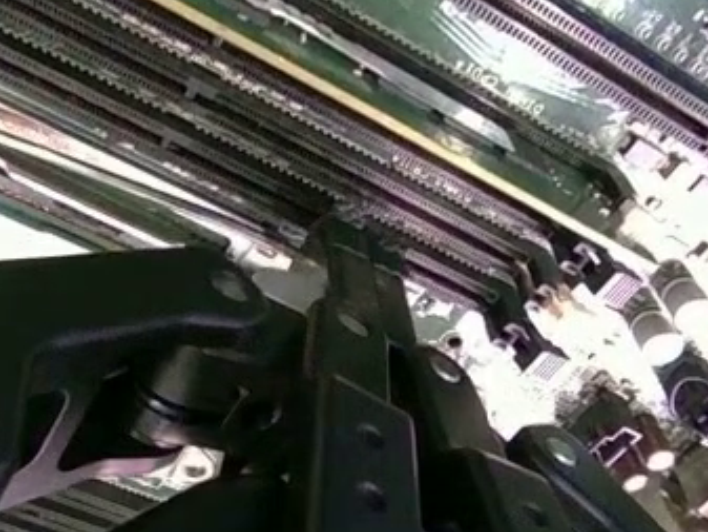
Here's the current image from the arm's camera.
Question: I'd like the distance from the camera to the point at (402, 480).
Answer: Approx. 0.086 meters.

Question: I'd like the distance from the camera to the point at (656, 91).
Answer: Approx. 0.140 meters.

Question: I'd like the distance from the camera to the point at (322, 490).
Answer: Approx. 0.078 meters.

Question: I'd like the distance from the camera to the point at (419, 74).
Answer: Approx. 0.137 meters.

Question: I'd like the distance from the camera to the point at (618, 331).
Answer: Approx. 0.179 meters.

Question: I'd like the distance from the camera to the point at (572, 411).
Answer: Approx. 0.190 meters.

